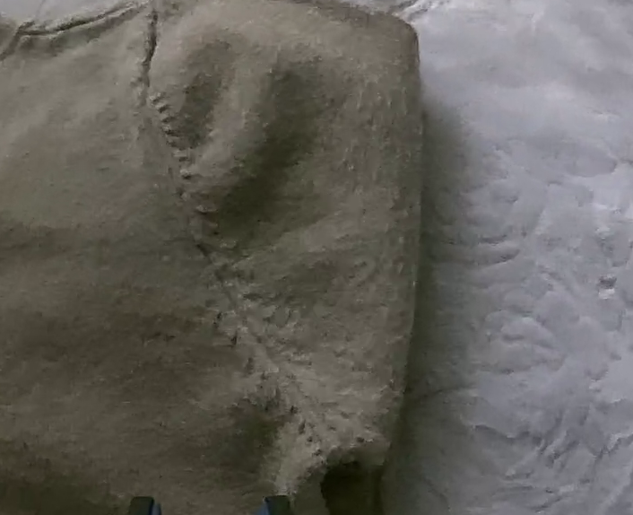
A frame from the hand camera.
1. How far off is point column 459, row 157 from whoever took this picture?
200 mm
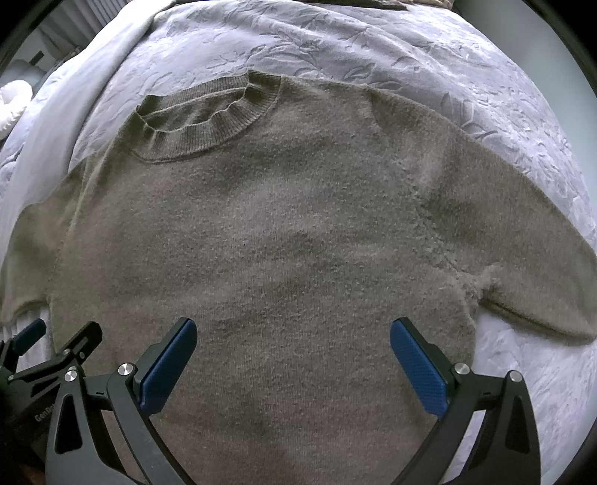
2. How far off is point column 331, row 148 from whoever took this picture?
150 mm
